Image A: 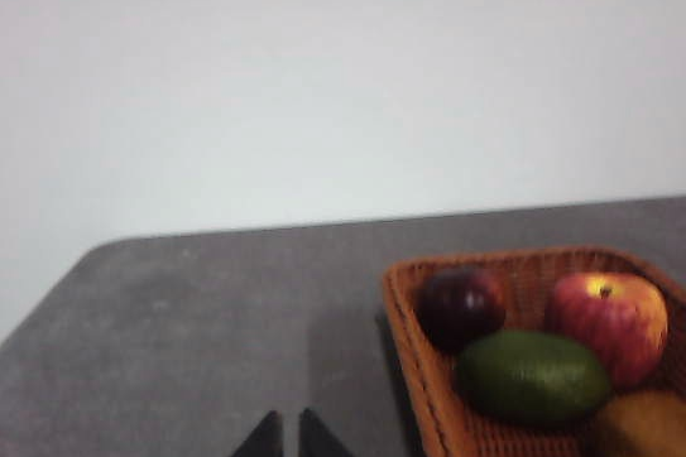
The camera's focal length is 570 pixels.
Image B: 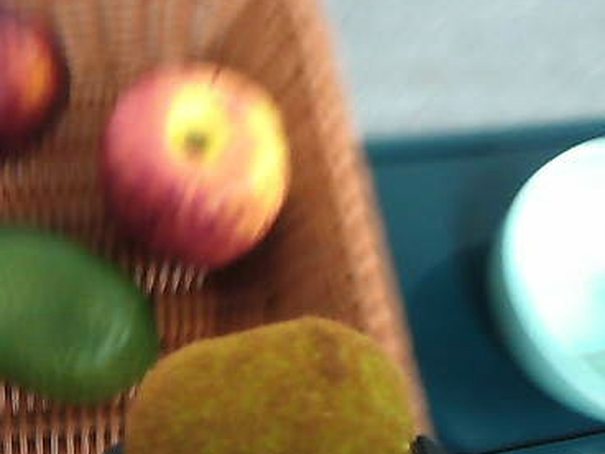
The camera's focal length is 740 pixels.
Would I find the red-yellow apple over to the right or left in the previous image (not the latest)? Right
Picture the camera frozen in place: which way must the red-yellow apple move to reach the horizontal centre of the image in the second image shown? Right
